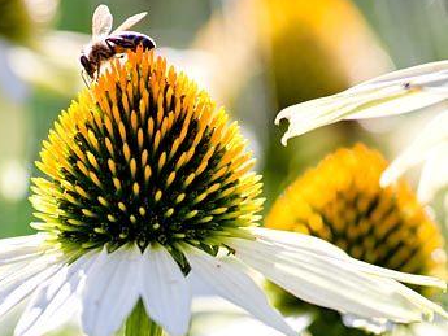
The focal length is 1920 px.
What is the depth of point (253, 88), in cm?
49.9
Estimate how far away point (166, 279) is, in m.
0.28
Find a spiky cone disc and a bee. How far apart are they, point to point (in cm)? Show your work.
Spiky cone disc: pixel (146, 164), depth ≈ 30.6 cm
Bee: pixel (111, 40), depth ≈ 30.7 cm
Gap across the image ≈ 2.1 cm
Depth gap = 30.7 - 30.6 = 0.1 cm
Total distance = √(gap across the image² + depth gap²) = √(2.1² + 0.1²) = 2.1 cm
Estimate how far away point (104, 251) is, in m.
0.30
